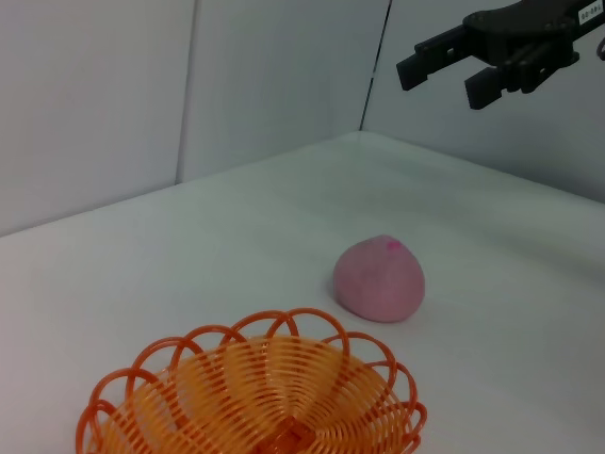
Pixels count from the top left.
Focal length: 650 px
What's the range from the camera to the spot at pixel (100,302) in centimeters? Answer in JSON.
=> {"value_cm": 41}
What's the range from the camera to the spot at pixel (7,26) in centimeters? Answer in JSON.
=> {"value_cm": 41}
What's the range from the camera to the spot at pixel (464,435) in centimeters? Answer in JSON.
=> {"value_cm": 36}
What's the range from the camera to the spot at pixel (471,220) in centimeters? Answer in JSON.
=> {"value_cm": 68}
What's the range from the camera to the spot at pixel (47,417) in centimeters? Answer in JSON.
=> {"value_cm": 31}
